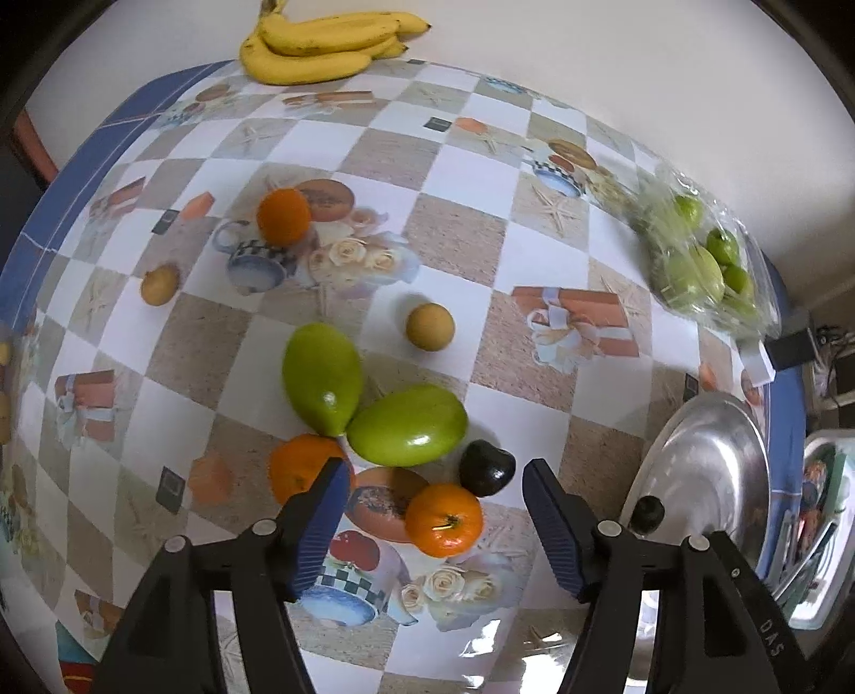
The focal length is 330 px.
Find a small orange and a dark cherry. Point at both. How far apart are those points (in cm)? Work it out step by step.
Small orange: pixel (443, 525), depth ≈ 13.5 cm
Dark cherry: pixel (486, 467), depth ≈ 15.1 cm
Offset in the image plane ≈ 3.1 cm
Depth offset = 15.1 − 13.5 = 1.6 cm
Distance = √(offset in the image plane² + depth offset²) = √(3.1² + 1.6²) = 3.5 cm
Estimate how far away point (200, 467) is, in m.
0.146
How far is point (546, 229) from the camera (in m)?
0.215
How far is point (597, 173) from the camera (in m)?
0.244
